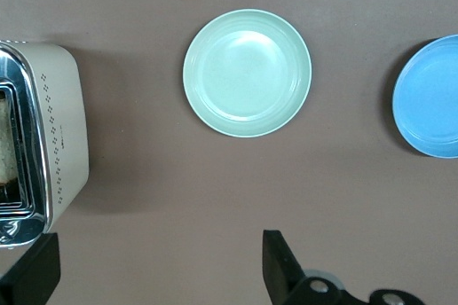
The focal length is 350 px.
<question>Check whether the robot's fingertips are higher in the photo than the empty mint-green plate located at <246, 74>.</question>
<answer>No.</answer>
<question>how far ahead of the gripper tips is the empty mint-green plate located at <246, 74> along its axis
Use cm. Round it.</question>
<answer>39 centimeters.</answer>
